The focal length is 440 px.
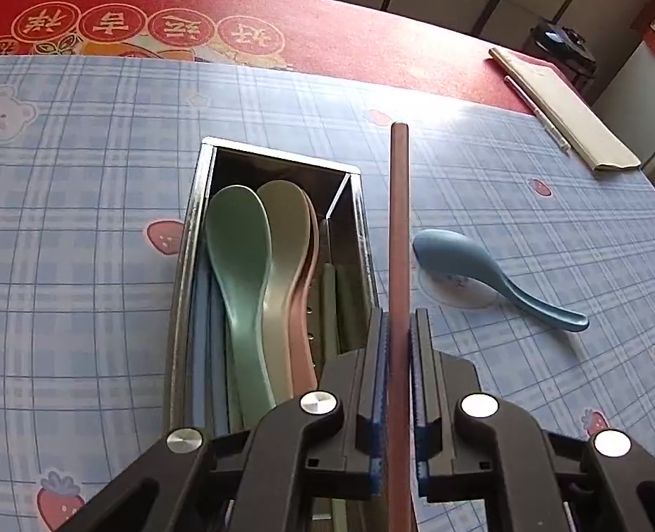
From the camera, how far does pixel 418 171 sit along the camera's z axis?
347 millimetres

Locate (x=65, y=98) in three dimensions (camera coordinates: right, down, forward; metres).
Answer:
(-0.202, -0.114, 0.265)

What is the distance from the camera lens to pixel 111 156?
0.255 metres

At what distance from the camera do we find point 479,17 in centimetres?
133.5

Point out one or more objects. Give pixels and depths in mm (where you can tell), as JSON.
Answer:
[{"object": "green spoon", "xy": [236, 247], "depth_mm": 224}, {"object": "beige spoon", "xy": [283, 233], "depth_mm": 240}, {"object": "pink chopstick", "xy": [400, 233]}, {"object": "blue plaid tablecloth", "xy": [12, 233]}]

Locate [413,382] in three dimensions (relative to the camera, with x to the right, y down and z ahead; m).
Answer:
(0.019, 0.027, 0.095)

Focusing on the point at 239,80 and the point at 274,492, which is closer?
the point at 274,492

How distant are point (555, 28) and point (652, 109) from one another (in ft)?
2.177

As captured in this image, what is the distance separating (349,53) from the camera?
1.412ft

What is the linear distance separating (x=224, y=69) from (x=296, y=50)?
0.307 feet

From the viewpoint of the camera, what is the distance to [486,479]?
69mm

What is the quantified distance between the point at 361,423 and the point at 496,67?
62.8cm

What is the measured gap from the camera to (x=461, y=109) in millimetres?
439

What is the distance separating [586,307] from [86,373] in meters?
0.358

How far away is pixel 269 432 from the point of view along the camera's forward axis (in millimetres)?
77

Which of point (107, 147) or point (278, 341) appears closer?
point (278, 341)

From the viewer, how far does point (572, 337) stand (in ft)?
0.966

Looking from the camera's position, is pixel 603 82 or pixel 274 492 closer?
pixel 274 492
